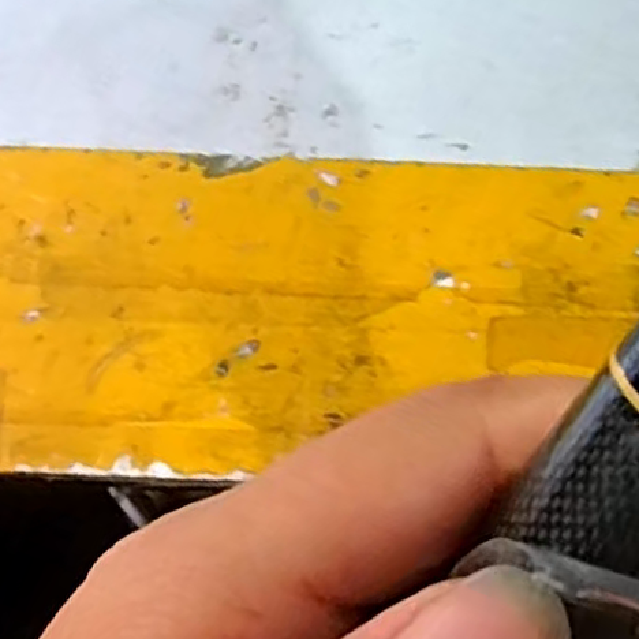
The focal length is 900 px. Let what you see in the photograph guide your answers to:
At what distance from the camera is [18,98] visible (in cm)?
31.5

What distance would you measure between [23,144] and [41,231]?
0.115ft

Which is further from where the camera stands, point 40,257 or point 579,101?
point 579,101

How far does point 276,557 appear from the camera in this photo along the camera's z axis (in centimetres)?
9.7

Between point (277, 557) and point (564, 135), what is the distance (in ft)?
0.851

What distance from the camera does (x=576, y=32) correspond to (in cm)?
33.8

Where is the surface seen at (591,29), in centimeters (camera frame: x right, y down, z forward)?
(10.2, -10.9, 33.9)

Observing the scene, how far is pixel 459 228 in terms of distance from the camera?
30.8 centimetres

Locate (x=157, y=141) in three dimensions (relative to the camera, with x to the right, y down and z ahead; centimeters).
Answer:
(-5.8, -6.4, 31.6)

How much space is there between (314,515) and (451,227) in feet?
0.723

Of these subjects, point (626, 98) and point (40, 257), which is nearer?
point (40, 257)

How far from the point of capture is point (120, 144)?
314mm

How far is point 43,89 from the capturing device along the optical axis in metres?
0.316

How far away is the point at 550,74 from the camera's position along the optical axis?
331 millimetres

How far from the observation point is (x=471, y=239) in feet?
1.008

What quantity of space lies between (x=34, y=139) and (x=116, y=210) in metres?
0.042

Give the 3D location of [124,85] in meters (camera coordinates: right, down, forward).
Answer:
(-0.071, -0.086, 0.320)

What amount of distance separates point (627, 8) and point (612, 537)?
0.301 metres

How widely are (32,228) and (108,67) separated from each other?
0.223ft

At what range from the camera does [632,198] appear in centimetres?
31.4
